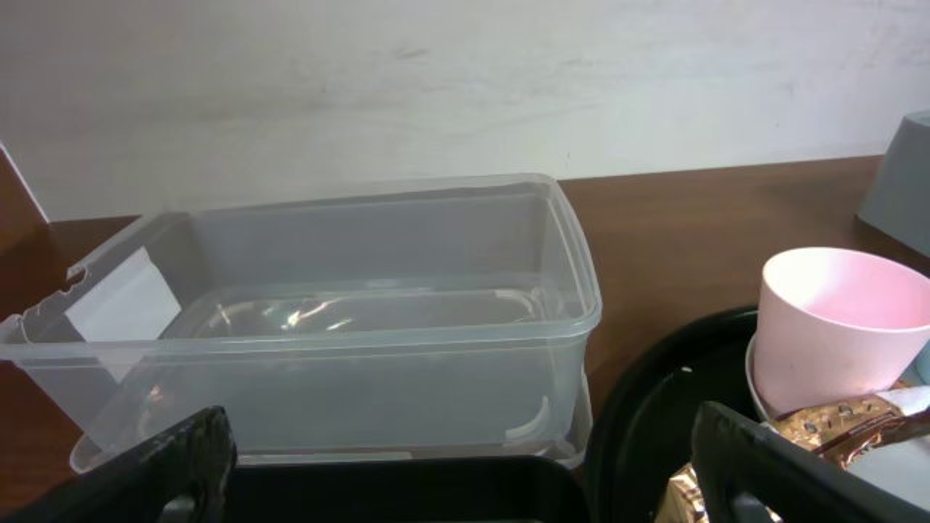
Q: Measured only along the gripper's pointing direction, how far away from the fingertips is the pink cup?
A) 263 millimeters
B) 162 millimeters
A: B) 162 millimeters
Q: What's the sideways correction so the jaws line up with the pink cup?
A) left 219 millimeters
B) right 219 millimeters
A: B) right 219 millimeters
